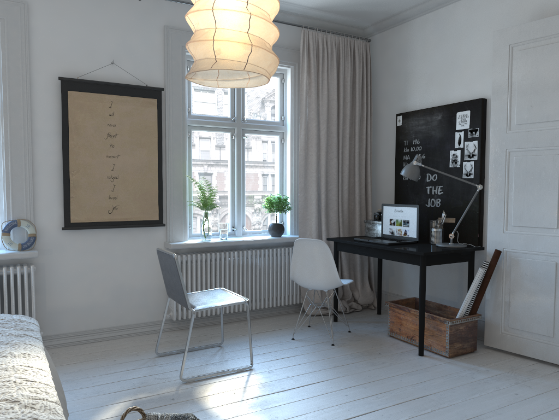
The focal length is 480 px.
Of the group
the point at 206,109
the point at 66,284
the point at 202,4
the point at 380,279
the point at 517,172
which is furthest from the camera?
the point at 380,279

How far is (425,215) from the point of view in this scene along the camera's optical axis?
169 inches

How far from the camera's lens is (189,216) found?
428cm

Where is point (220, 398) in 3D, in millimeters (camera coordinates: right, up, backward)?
(-340, -1028, -2778)

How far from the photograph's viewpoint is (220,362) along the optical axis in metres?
3.34

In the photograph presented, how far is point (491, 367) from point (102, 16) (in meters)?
3.82

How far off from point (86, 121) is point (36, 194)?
0.66m

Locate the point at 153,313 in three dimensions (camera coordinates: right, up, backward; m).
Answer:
(-1.06, -0.79, -4.07)

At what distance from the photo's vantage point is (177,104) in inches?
160

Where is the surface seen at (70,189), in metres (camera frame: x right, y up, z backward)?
(-1.58, 0.22, -3.66)

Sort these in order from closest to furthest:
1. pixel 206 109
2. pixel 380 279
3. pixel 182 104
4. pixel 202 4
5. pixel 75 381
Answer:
pixel 202 4 → pixel 75 381 → pixel 182 104 → pixel 206 109 → pixel 380 279

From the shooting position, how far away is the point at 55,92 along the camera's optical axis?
3.61 metres

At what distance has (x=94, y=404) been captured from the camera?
2.69m

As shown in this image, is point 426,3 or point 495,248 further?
point 426,3

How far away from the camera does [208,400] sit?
109 inches

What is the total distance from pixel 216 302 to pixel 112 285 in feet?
3.79

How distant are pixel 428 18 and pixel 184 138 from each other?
2.39m

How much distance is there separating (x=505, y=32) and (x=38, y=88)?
3403mm

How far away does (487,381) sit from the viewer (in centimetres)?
303

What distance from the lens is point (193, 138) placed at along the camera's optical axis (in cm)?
429

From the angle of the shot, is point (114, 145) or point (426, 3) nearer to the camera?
point (114, 145)

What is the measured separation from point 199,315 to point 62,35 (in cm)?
243

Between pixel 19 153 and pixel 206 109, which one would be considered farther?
pixel 206 109
